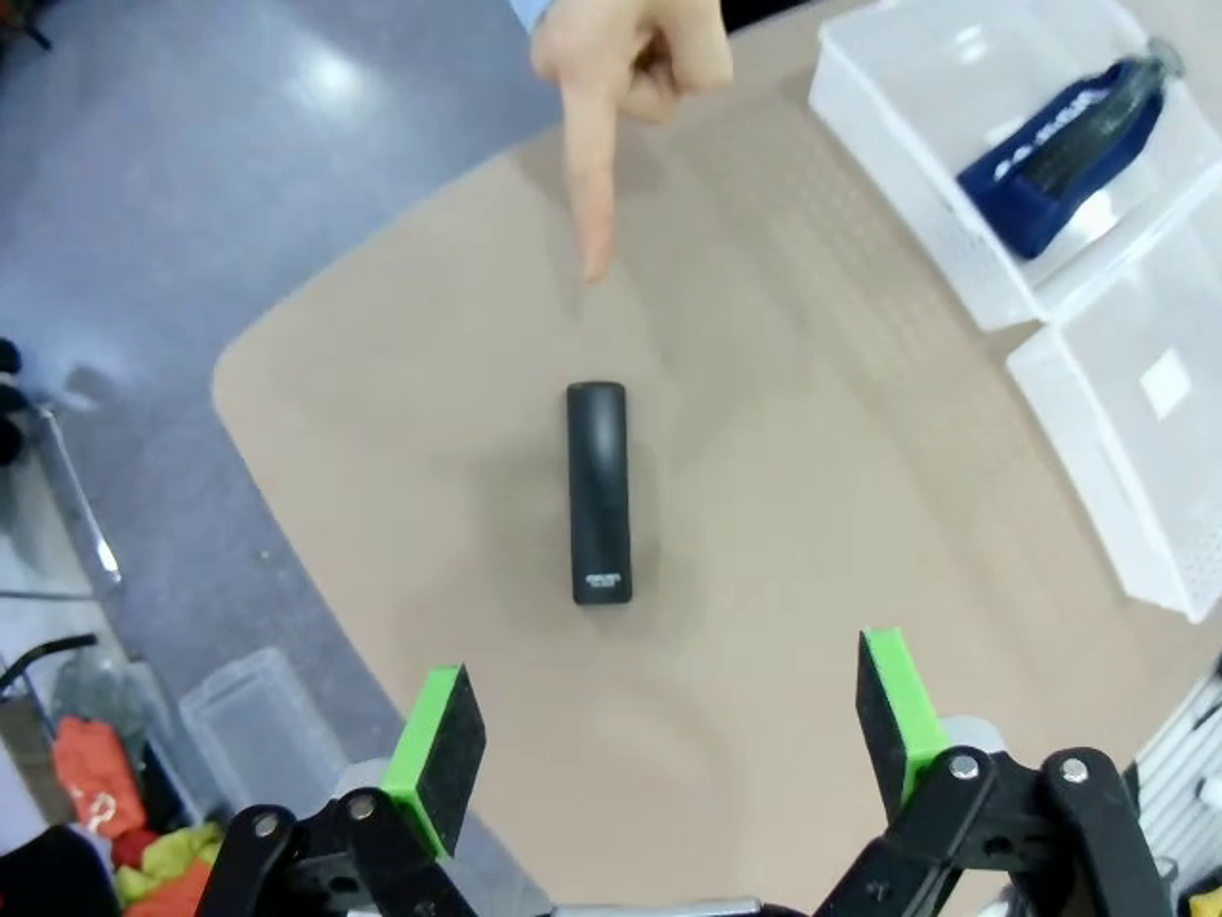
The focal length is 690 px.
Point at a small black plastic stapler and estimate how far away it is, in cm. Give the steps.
Pixel: (596, 495)
Edge pixels: (595, 380), (602, 604)
Size in the image = sqrt((602 - 595)^2 + (604 - 380)^2) = 224 px
Actual size ≈ 11.0 cm
Distance = focal length * actual size / size in the image = 690 * 11.0 / 224 = 33.9 cm
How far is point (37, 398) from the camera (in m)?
1.276
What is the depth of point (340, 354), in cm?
38.2
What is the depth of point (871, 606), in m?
0.380
